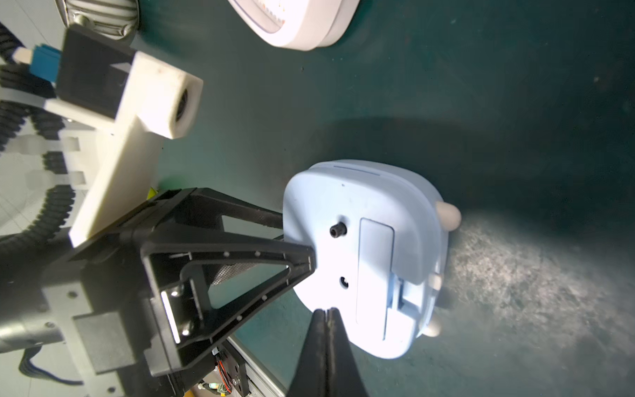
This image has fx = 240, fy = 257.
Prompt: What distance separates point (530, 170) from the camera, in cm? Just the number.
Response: 9.6

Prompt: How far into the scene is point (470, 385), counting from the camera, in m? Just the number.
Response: 0.137

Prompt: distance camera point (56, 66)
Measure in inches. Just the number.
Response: 4.1

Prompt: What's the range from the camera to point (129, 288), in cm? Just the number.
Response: 10.7

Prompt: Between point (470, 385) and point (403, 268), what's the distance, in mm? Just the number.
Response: 93

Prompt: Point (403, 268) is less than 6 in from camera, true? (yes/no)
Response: yes

